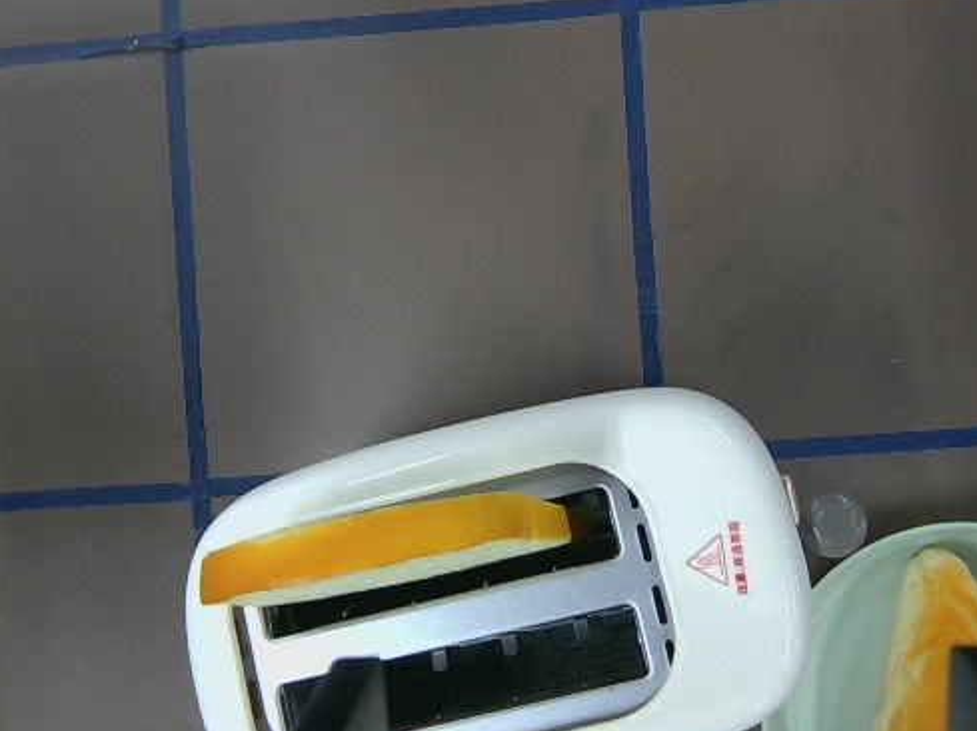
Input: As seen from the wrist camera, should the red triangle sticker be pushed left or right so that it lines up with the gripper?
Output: left
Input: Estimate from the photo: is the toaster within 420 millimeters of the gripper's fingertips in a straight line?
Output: yes
